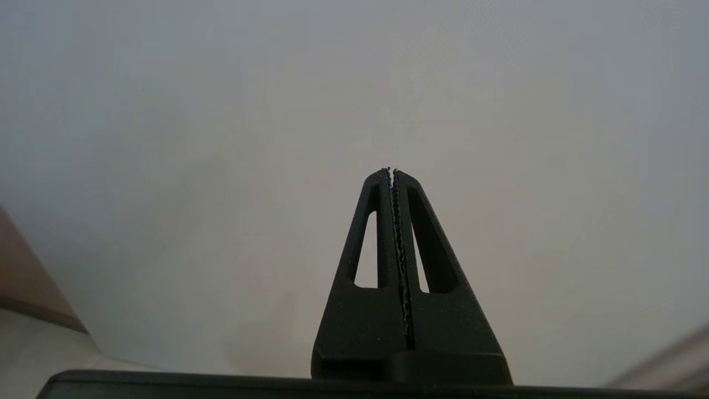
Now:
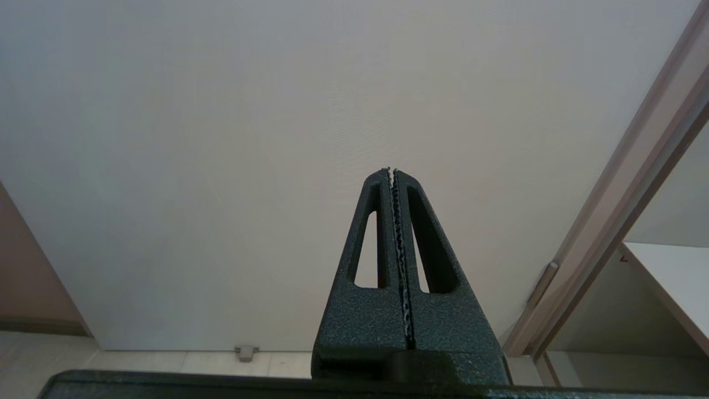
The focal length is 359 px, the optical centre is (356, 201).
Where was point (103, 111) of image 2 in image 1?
[112, 183]
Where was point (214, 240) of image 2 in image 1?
[220, 308]
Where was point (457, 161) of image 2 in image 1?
[509, 308]
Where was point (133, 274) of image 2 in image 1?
[135, 313]
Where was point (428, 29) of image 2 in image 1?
[515, 186]
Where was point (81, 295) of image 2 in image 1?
[84, 315]
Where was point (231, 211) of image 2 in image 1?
[242, 291]
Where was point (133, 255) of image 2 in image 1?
[136, 300]
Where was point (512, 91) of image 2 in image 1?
[601, 263]
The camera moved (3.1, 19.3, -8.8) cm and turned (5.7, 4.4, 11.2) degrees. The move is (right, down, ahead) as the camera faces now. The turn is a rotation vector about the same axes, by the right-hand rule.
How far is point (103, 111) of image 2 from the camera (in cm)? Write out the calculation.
In image 1: (112, 183)
Lens distortion: small
With the camera's turn undone = (112, 183) rotated by (-5.7, -4.4, -11.2) degrees = (72, 272)
Disparity in y = 272 − 111 = 161 px
Pixels from centre = 272 − 201 = 71 px
Depth = (focal length × move down − pixels from centre × move ahead) ÷ disparity = (359 × 19.3 − 71 × (-8.8)) ÷ 161 = (6928.7 − (-624.8)) ÷ 161 = 7553.5 ÷ 161 = 46.9 cm
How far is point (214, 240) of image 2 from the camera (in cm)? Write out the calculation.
In image 1: (220, 308)
Lens distortion: small
With the camera's turn undone = (220, 308) rotated by (-5.7, -4.4, -11.2) degrees = (210, 382)
Disparity in y = 382 − 240 = 142 px
Pixels from centre = 382 − 201 = 181 px
Depth = (focal length × move down − pixels from centre × move ahead) ÷ disparity = (359 × 19.3 − 181 × (-8.8)) ÷ 142 = (6928.7 − (-1592.8)) ÷ 142 = 8521.5 ÷ 142 = 60.0 cm
